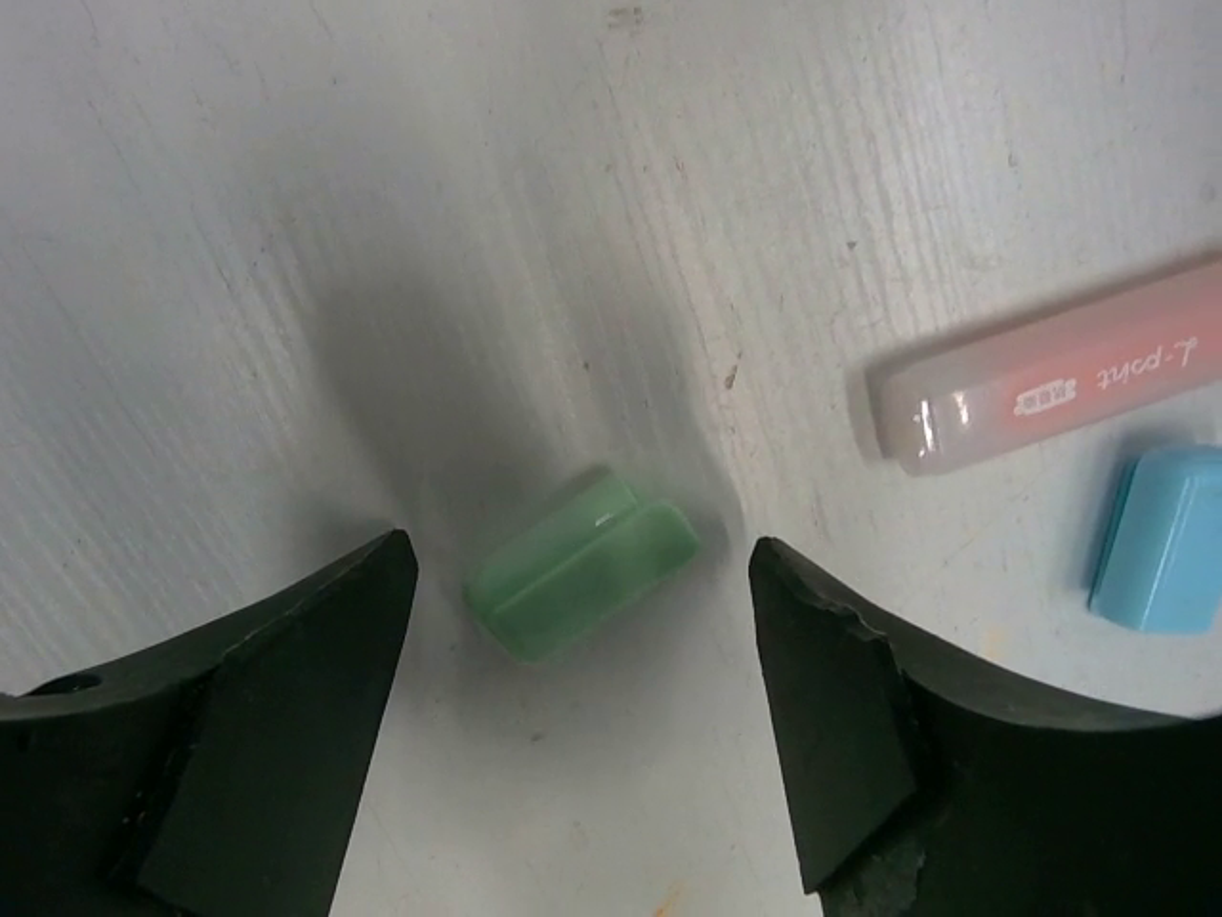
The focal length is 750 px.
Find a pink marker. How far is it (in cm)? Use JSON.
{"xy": [1020, 386], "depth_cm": 14.2}
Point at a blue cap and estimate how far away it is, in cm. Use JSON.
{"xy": [1159, 568], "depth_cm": 15.5}
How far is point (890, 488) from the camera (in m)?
0.159
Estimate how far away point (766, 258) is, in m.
0.141
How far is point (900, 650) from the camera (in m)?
0.089
